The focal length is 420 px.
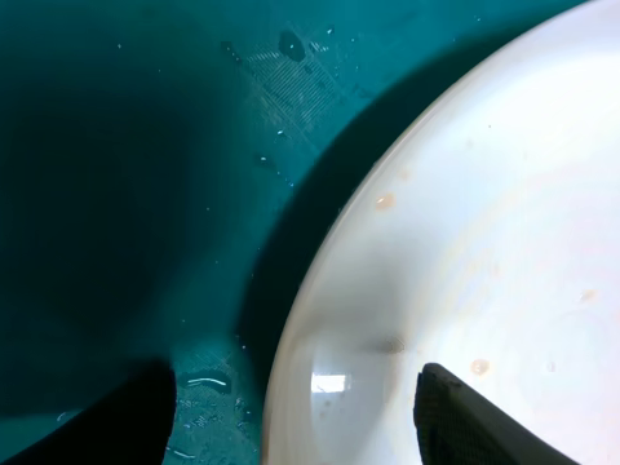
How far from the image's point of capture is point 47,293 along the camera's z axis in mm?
84

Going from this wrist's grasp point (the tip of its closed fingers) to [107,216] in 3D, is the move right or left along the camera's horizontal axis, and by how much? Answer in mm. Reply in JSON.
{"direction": "left", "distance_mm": 37}

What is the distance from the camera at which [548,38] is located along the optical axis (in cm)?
9.8

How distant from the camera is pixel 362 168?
96 millimetres

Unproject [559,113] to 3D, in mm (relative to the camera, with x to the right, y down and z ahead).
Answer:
(60, -29, 103)

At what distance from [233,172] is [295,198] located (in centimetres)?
1.5

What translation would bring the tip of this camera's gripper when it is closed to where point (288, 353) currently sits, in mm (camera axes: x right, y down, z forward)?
(-1, -6, 3)

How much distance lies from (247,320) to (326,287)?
2.0 cm

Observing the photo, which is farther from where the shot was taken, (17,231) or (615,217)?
(615,217)

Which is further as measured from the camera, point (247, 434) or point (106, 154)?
point (247, 434)

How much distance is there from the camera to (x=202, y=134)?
0.278 feet

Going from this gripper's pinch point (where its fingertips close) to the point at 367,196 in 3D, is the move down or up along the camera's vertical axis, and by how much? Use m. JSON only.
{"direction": "up", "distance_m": 0.042}

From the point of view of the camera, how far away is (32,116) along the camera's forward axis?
7.6 cm

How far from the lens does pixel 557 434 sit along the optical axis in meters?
0.13

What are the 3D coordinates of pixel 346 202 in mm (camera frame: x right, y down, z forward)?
(8, -7, 96)

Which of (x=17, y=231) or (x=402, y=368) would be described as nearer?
(x=17, y=231)

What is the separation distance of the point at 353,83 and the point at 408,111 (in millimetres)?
15

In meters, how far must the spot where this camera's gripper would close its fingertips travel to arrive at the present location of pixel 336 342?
0.01

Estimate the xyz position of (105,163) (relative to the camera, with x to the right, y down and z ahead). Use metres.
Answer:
(-0.040, -0.014, 0.081)

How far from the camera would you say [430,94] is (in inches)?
3.79

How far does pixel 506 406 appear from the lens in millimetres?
122

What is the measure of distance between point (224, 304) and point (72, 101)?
51mm

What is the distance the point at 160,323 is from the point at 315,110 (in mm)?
58

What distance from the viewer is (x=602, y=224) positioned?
0.12 metres

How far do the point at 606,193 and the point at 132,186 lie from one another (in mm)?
119
